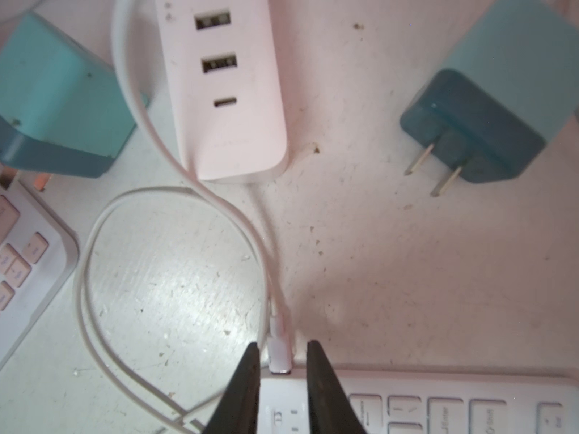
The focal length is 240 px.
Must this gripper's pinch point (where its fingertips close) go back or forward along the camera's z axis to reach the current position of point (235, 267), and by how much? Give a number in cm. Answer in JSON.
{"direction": "forward", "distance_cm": 2.3}

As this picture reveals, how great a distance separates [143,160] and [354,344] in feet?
0.43

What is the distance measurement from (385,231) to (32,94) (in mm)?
144

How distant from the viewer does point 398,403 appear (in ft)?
0.36

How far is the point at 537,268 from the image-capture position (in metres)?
0.10

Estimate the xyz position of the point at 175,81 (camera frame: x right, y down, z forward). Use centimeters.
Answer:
(-4.3, -4.7, 9.0)

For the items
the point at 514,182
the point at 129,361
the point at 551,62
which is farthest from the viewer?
the point at 129,361

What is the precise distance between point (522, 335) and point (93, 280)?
0.21 metres

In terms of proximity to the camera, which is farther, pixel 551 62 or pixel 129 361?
pixel 129 361

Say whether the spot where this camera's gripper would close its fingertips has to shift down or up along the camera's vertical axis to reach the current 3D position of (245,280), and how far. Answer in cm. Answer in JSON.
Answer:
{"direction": "up", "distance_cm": 2.2}

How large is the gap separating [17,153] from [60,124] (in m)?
0.02

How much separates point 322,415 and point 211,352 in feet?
0.25

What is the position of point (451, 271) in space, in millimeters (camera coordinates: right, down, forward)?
(72, 23, 109)

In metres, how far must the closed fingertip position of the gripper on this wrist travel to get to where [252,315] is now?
0.03

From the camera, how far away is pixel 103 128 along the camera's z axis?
105 mm

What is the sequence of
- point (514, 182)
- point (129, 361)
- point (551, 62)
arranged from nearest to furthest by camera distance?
point (551, 62)
point (514, 182)
point (129, 361)

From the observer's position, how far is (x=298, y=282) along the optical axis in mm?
116

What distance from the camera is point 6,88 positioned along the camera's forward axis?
0.08 m

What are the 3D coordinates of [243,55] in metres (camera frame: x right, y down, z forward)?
(-0.017, -0.055, 0.088)

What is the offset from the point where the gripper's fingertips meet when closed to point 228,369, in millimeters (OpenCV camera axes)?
(-30, 21, 27)

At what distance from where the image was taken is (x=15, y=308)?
0.426 ft

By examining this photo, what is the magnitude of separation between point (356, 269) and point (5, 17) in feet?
0.70

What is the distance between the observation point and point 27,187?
12.7cm

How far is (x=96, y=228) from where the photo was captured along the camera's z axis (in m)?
0.12

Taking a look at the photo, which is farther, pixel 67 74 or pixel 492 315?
pixel 492 315

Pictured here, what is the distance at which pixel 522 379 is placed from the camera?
4.26 inches

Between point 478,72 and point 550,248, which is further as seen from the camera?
point 550,248
